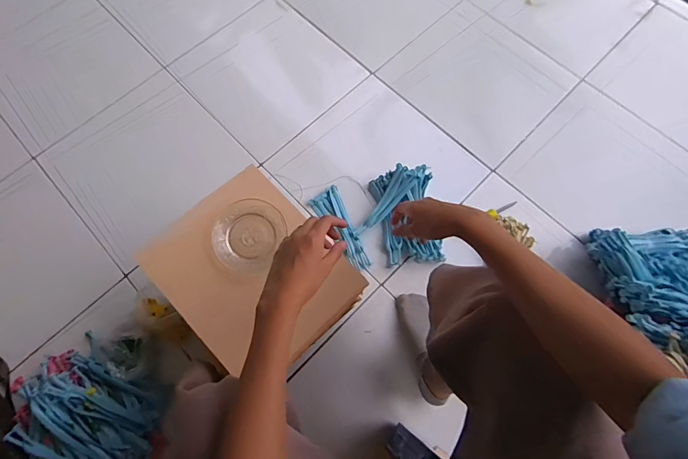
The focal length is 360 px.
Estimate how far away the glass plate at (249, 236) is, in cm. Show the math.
Endpoints: (211, 235), (287, 235)
Physical size ≈ 12.1 cm
Apparent size = 287 - 211 = 76 px
Distance from the camera = focal length · physical size / apparent size = 360 · 12.1 / 76 = 57.3 cm
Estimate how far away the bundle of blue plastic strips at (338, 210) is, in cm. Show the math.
Endpoints: (319, 193), (370, 267)
Physical size ≈ 20.3 cm
Apparent size = √((370 - 319)² + (267 - 193)²) = 90 px
Distance from the camera = focal length · physical size / apparent size = 360 · 20.3 / 90 = 81.2 cm
